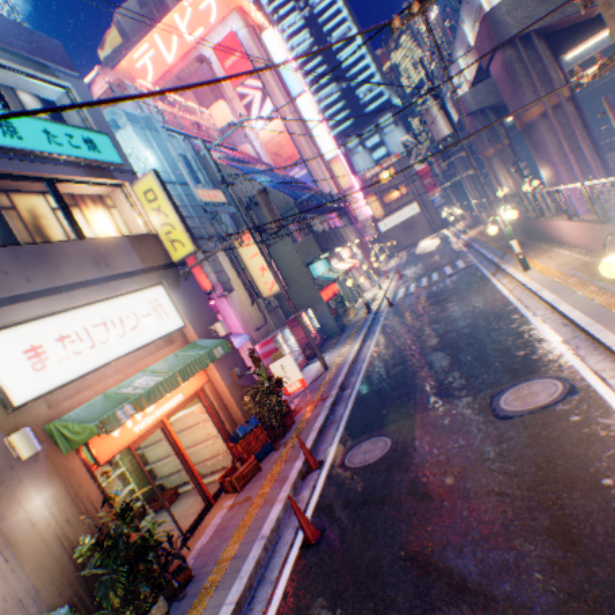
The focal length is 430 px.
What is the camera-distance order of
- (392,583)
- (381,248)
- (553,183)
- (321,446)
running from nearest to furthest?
(392,583), (321,446), (553,183), (381,248)

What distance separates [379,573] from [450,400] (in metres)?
4.71

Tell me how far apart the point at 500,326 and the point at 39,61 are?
46.5ft

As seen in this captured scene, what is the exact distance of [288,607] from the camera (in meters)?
5.65

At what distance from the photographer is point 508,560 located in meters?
4.83

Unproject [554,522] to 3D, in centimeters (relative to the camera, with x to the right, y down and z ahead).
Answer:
(281, 248, 505)

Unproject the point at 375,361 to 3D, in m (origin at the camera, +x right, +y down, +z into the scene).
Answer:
(2.34, 1.97, 15.51)

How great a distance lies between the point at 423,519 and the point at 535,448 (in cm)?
198

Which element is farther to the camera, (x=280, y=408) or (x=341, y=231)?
(x=341, y=231)

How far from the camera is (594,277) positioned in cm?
1184

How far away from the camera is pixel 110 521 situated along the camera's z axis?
709cm

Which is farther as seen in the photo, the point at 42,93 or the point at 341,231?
the point at 341,231

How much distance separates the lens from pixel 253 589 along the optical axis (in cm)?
632

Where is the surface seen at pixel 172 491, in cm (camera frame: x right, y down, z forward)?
(-373, 507, 1129)

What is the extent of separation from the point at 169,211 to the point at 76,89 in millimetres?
4249

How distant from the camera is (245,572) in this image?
652 centimetres

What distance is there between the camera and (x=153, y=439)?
39.7 feet

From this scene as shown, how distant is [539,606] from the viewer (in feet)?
13.6

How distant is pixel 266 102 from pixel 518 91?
28.5m

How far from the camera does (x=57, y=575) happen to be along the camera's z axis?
5935mm

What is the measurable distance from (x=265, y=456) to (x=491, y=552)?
271 inches

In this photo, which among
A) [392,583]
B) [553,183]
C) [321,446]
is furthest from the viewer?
[553,183]

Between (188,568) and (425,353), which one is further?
(425,353)
